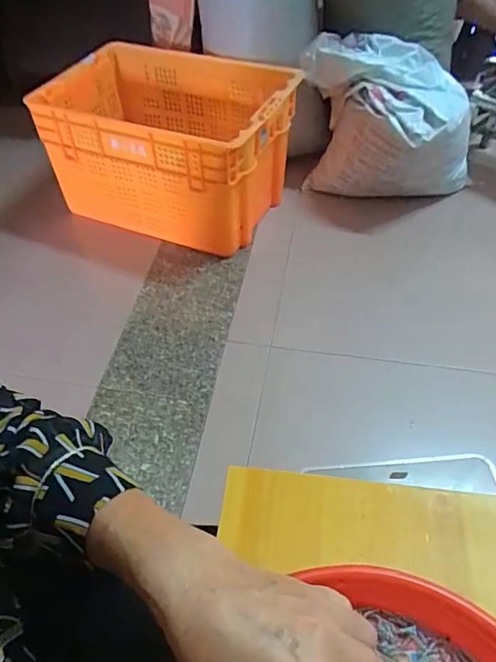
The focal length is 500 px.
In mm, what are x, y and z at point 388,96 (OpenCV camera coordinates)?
(342, -565, 1314)

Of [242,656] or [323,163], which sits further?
[323,163]

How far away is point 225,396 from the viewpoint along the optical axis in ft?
3.960

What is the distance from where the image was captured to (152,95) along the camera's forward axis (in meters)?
1.494

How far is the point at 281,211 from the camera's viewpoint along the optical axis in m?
1.560

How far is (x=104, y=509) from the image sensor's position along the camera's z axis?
0.276 m

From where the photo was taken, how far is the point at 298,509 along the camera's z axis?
14.61 inches

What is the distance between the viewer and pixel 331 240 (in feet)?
5.138

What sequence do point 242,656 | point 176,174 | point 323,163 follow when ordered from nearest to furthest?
point 242,656, point 176,174, point 323,163

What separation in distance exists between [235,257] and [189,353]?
1.085ft

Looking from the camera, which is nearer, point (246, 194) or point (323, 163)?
point (246, 194)

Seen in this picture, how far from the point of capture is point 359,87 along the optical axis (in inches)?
55.94

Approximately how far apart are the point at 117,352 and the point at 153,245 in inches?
16.64

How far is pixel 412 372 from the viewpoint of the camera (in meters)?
1.085

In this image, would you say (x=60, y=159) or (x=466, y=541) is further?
(x=60, y=159)

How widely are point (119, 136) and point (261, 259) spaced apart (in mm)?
685

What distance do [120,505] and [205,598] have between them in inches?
3.08

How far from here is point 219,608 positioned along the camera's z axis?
0.748 feet

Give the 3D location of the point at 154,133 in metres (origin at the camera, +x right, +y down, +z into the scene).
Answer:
(-0.204, -0.420, 1.123)

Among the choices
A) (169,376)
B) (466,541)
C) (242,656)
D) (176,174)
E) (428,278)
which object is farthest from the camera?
(428,278)

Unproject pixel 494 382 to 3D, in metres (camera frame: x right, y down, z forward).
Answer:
(0.513, 0.111, 1.060)

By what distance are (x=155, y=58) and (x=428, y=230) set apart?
3.069 ft

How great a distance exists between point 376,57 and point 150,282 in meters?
0.817
